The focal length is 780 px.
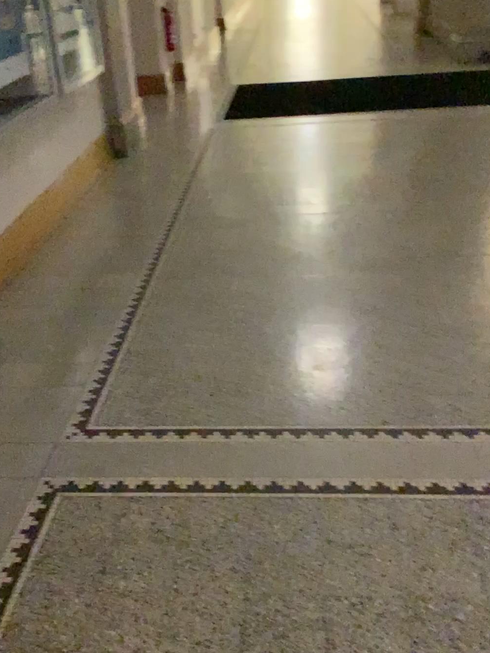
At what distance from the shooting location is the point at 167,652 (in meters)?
1.81

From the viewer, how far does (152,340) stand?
3348mm

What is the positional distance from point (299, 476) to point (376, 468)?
0.24m

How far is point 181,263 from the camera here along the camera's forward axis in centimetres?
415

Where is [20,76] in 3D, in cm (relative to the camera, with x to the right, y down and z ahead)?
(-127, -141, 442)

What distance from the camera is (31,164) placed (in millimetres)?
4713

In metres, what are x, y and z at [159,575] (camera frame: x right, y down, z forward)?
(-0.23, 0.67, 2.05)

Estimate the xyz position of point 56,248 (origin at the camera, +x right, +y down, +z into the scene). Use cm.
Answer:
(-107, -44, 444)

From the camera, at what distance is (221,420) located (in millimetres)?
2742

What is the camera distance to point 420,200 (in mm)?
4861

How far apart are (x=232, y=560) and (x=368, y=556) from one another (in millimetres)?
370

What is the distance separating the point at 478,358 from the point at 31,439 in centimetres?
174

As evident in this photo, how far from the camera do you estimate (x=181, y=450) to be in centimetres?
258

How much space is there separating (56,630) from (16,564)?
29 cm

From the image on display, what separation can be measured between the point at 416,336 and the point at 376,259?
2.88 ft

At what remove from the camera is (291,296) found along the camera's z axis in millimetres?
3709

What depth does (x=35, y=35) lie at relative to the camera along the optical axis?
4579 mm
